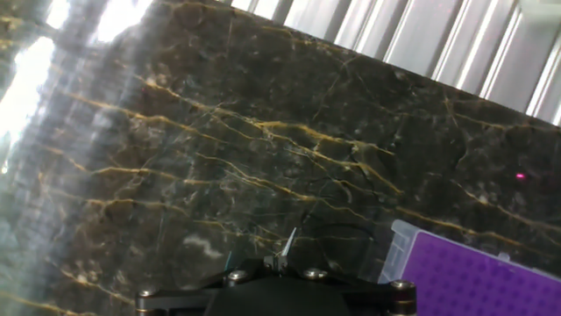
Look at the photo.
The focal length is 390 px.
Q1. If I'm looking through this camera, how far away is pixel (60, 275)? Reply in plain English.
A1. The depth is 28.0 cm.

Q2. Calculate the distance from pixel (78, 86) to pixel (31, 60). Reply in plain English.
A2. Roughly 3.7 cm.

Q3. How far apart are pixel (60, 275) and pixel (173, 187) in real space, point to point? Reply in plain English.
A3. I get 10.0 cm.

Q4. camera to pixel (146, 32) distance pls
Reply in plain English.
A4. It's roughly 28.2 cm from the lens.

Q5. What depth does the camera see pixel (31, 60) at? Reply in plain English.
A5. About 27.7 cm from the camera.

Q6. What is the distance between the camera and pixel (78, 86)? Reply in plain English.
A6. Depth: 28.0 cm.

